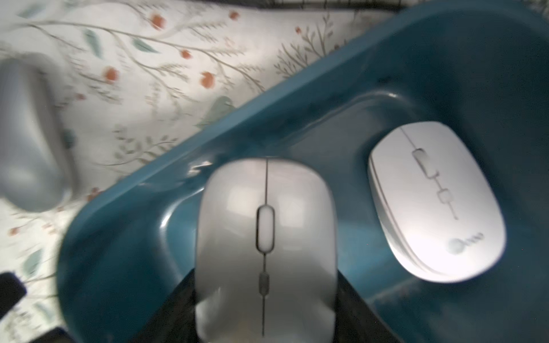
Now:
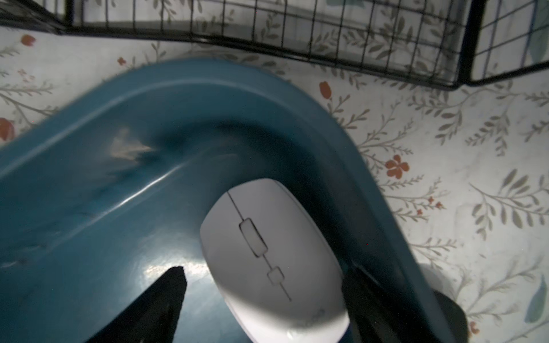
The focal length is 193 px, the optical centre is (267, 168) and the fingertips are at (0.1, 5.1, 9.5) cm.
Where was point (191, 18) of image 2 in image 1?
out of view
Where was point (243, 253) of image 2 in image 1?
[415, 175]
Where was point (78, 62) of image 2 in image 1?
[267, 31]
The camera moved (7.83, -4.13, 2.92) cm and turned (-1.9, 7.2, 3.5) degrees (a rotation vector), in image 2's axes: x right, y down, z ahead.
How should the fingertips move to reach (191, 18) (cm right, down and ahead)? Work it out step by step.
Match in image 1: out of view, so can't triangulate
Depth by eye ≈ 10.2 cm
Right of the camera ≈ -4.0 cm
Down from the camera ≈ -7.5 cm
Offset = (right, down, depth) - fingertips = (-4.0, -7.5, 10.2) - (0.1, 5.1, 9.5) = (-4.1, -12.6, 0.7) cm
Between the fingers? no
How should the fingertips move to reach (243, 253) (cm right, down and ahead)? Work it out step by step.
Match in image 1: (415, 175)
Lens distortion: small
With the camera's turn undone = (415, 175) rotated by (1.9, -7.2, -3.5) degrees = (380, 161)
Disparity in x = 380 - 243 = 137 px
Pixels from centre = 380 - 267 = 113 px
Depth = (focal length × move right - pixels from centre × move ahead) / disparity = (193 × 7.83 - 113 × 2.92) / 137 = (1511.19 - 329.96) / 137 = 1181.23 / 137 = 8.6 cm
Right of the camera ≈ -1.1 cm
Down from the camera ≈ 3.6 cm
Offset = (right, down, depth) - fingertips = (-1.1, 3.6, 8.6) - (0.1, 5.1, 9.5) = (-1.2, -1.5, -0.9) cm
Between the fingers? maybe
